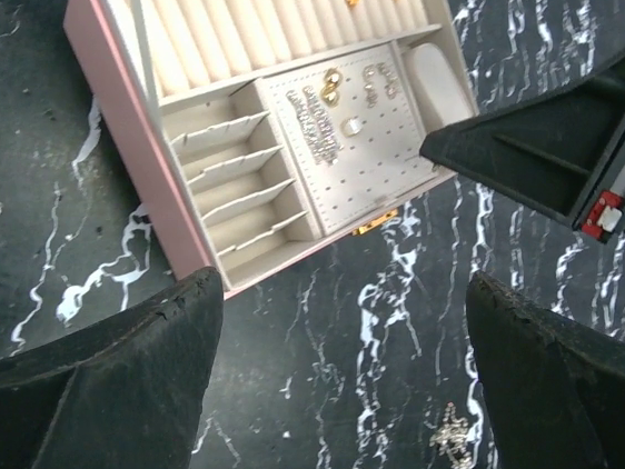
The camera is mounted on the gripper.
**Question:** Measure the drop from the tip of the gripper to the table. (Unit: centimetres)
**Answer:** The tool tip's height over the table is 19.8 cm.

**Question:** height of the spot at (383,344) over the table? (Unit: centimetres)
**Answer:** The spot at (383,344) is 0.0 cm above the table.

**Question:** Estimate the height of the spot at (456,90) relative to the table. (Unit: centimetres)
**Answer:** Relative to the table, the height of the spot at (456,90) is 8.6 cm.

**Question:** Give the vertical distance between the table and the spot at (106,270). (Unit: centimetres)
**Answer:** Relative to the table, the height of the spot at (106,270) is 0.0 cm.

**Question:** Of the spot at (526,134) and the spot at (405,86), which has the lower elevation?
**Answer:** The one that's lower is the spot at (405,86).

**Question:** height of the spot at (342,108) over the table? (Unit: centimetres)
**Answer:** Measured up from the table, the spot at (342,108) is at 7.6 cm.

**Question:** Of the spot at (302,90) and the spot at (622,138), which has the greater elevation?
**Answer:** The one that's higher is the spot at (622,138).

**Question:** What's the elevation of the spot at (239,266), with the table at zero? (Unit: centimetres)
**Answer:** The spot at (239,266) is 6.7 cm above the table.

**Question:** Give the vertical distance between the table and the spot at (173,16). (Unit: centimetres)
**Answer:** Relative to the table, the height of the spot at (173,16) is 6.8 cm.

